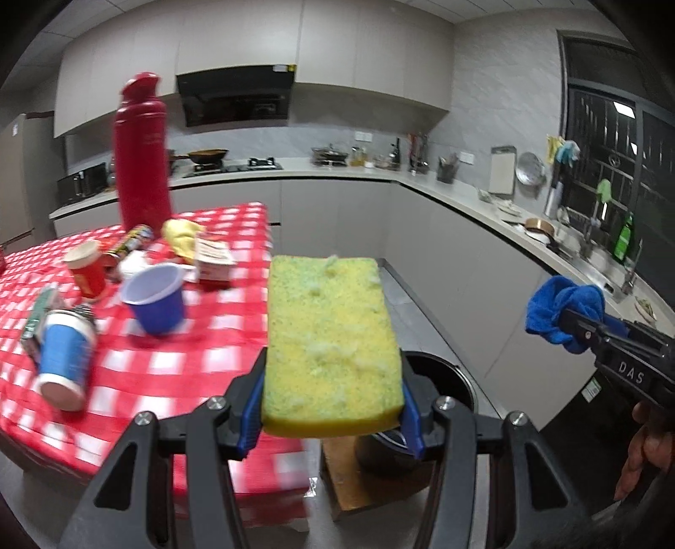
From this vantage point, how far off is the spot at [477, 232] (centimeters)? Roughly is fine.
110
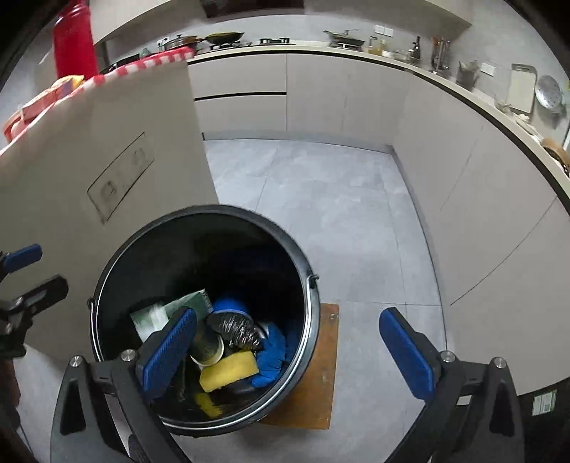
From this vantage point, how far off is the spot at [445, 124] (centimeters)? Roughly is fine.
72
